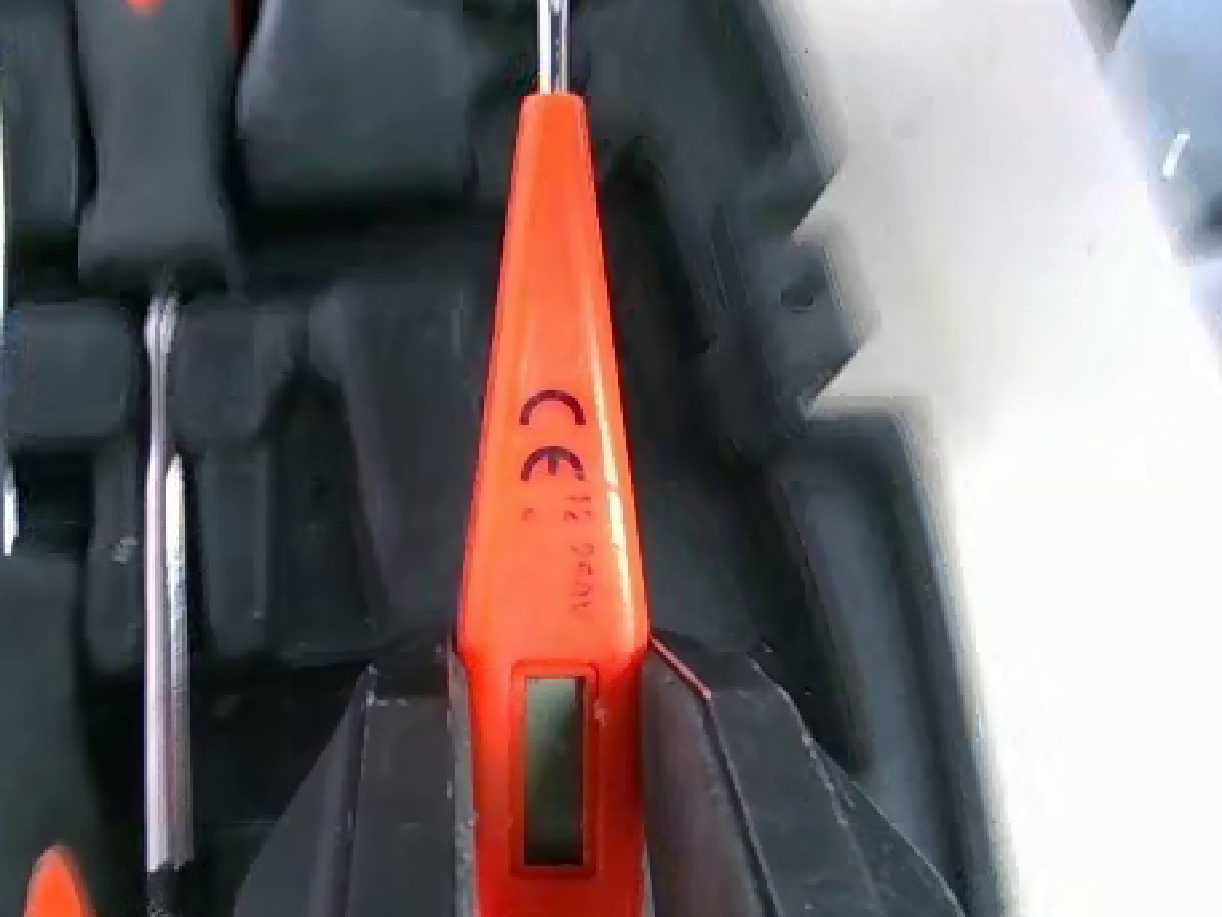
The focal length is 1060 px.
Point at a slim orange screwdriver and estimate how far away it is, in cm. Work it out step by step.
Location: (554, 594)
Opposite edges: (463, 596), (643, 596)
Apparent size = 643 - 463 = 180 px
Physical size ≈ 1.6 cm
Depth = focal length · physical size / apparent size = 1060 · 1.6 / 180 = 9.4 cm
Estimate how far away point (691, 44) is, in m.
0.166
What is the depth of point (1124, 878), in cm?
14.9
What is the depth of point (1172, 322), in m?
0.180
